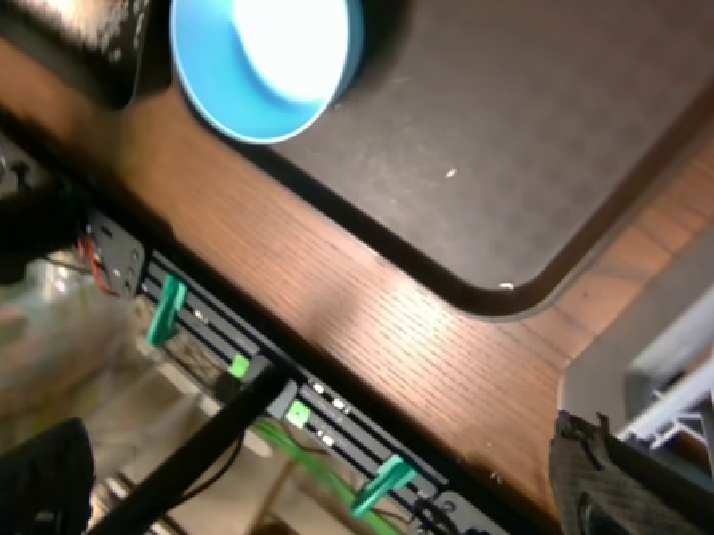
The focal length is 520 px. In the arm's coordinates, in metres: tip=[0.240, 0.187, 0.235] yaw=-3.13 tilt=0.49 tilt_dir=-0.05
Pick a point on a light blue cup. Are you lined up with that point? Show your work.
Light blue cup: at (267, 39)
Where the gripper would land: (516, 183)
Offset right in the picture: about -0.164 m
Offset up in the picture: about 0.077 m
Picture right, in the arm's axes = (cos(yaw), sin(yaw)) = (cos(-3.13), sin(-3.13)) = (-1.000, -0.012)
Picture up, in the arm's axes = (-sin(yaw), cos(yaw)) = (0.012, -1.000)
Move = offset right * picture right + offset up * picture up = -0.164 * (-1.000, -0.012) + 0.077 * (0.012, -1.000) = (0.165, -0.075) m
Goal = tip + move = (0.240, 0.187) + (0.165, -0.075) = (0.405, 0.112) m
Distance to move = sqrt(0.165^2 + (-0.075)^2) = 0.181 m
Lined up (within 0.02 m)? 0.181 >= 0.02, so no
